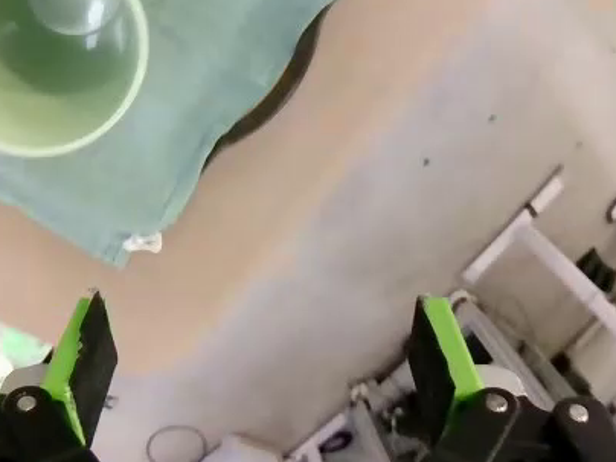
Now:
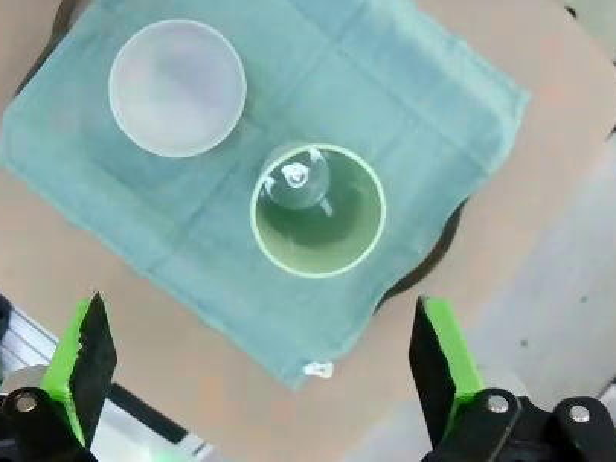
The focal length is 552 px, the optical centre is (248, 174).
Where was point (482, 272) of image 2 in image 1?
[358, 106]
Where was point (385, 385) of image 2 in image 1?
[236, 255]
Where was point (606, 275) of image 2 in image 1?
[516, 93]
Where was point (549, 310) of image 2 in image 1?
[455, 128]
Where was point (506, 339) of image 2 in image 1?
[408, 157]
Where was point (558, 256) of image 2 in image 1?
[464, 71]
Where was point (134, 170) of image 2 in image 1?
out of view
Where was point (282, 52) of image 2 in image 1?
out of view
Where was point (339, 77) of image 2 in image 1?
out of view
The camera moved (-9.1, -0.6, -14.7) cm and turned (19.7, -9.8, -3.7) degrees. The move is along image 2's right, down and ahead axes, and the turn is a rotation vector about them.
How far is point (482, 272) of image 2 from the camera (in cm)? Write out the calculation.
Same point in image 1: (358, 106)
Lens distortion: too large to triangulate
Depth by eye ≈ 53.1 cm
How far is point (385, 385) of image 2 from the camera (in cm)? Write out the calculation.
Same point in image 1: (236, 255)
Lens distortion: too large to triangulate
Depth by eye ≈ 54.8 cm
